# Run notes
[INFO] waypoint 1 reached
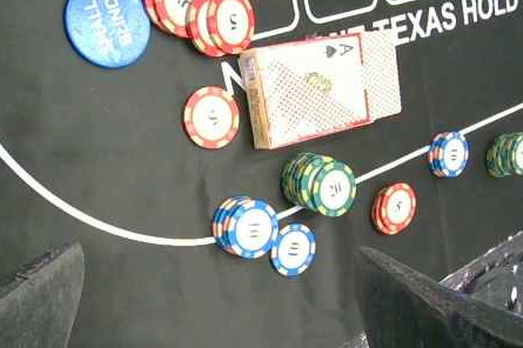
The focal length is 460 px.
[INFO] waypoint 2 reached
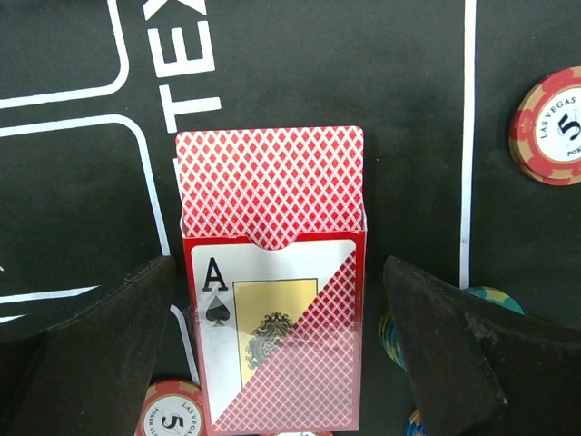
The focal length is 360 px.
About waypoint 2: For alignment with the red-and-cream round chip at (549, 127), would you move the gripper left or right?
Right

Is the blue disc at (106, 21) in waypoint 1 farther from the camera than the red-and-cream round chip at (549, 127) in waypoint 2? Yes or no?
Yes

